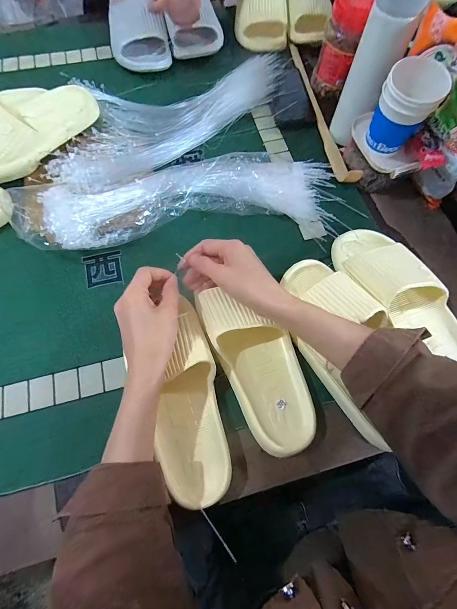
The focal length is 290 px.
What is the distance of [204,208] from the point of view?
45.6cm

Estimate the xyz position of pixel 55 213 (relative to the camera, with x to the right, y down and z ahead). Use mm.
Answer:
(-236, -124, 396)

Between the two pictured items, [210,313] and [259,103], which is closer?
[210,313]

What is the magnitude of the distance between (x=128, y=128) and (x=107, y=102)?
68 mm

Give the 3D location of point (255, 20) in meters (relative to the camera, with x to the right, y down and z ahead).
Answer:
(0.055, -0.584, 0.596)

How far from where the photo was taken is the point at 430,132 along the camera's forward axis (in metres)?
0.413

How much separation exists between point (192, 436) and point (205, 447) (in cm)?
2.0

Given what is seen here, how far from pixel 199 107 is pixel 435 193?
0.441 m

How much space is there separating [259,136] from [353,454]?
21.15 inches

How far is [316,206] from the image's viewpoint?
1.458ft

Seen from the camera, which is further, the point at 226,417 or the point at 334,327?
the point at 226,417

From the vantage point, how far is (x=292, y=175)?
0.441m

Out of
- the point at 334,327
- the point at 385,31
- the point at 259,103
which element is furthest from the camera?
the point at 259,103

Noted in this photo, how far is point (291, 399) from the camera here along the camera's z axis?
351 mm

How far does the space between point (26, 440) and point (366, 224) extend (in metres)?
0.564

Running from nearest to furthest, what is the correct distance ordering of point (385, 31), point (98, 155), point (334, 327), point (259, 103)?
point (334, 327) < point (385, 31) < point (98, 155) < point (259, 103)

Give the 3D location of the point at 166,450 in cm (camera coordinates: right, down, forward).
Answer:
(-6.9, 16.4, 32.7)

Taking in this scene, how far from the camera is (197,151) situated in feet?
1.703

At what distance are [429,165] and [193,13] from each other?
48.1 centimetres

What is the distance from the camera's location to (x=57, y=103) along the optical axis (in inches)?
19.04

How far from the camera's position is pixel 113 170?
1.601 feet

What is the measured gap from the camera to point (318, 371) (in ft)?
1.206

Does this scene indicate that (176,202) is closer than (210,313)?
No
